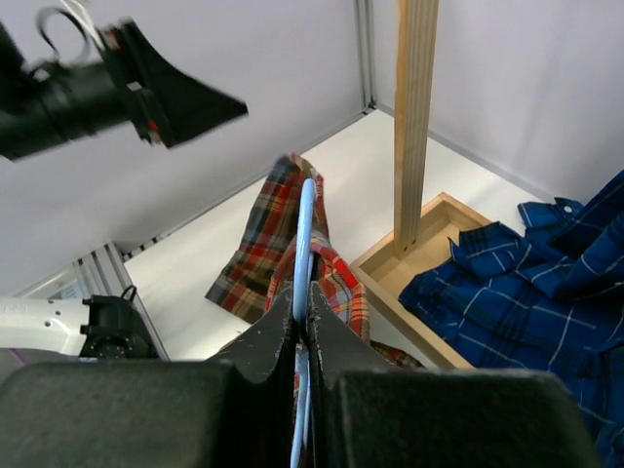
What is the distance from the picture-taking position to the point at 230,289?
0.679 meters

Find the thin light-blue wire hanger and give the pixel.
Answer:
[305, 234]

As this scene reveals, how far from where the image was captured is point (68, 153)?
2.209 feet

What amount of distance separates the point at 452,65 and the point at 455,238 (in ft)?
1.136

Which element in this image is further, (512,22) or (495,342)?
(512,22)

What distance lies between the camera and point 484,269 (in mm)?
590

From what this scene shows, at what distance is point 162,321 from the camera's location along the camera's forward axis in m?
0.681

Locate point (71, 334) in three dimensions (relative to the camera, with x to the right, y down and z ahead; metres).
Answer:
(-0.314, 0.128, 0.494)

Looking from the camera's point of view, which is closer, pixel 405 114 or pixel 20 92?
pixel 20 92

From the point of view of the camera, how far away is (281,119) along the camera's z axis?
90.2 centimetres

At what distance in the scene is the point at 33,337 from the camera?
0.480m

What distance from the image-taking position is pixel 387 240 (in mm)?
647

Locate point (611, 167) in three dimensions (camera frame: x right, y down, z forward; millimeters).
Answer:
(481, -112, 606)

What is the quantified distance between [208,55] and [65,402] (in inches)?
31.18

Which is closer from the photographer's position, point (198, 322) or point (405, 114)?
point (405, 114)

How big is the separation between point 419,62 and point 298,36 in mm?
483

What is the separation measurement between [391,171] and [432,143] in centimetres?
12.6

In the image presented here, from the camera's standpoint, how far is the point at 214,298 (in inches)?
26.84
